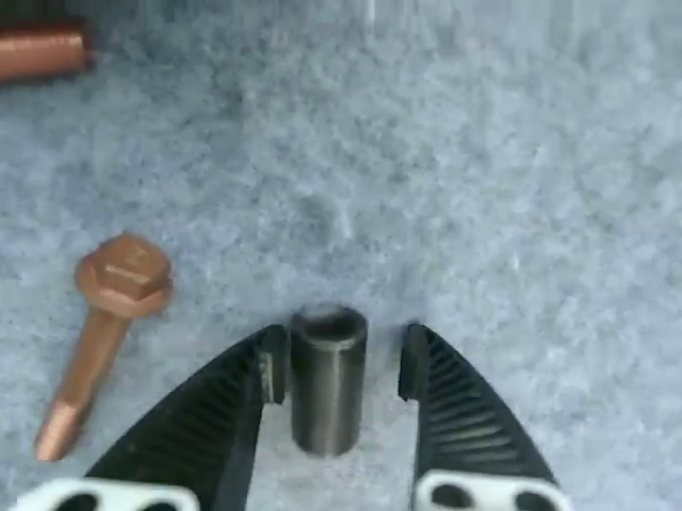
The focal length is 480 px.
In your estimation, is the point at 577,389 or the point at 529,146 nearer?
the point at 529,146

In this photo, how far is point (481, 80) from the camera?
100 millimetres

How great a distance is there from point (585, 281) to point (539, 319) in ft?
0.047

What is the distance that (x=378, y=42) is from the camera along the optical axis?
97 millimetres

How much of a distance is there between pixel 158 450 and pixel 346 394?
0.150ft

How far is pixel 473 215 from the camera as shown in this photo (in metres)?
0.112

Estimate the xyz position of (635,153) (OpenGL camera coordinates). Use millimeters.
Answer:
(63, 22, -106)

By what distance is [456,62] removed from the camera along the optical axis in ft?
0.324

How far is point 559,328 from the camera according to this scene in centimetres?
12.4

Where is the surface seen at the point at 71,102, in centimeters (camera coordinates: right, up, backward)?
(-5.9, 3.3, -10.3)

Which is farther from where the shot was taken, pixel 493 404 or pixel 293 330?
pixel 293 330

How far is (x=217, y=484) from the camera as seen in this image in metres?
0.078

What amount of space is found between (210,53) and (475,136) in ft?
0.191

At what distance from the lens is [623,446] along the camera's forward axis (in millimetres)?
139

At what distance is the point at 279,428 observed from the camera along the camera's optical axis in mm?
138

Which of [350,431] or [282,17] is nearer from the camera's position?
[282,17]

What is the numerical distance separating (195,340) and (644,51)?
122 mm

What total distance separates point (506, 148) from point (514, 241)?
0.022 metres

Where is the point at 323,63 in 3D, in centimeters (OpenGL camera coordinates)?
(-0.5, 3.9, -9.9)

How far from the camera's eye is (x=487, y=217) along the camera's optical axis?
0.367 ft
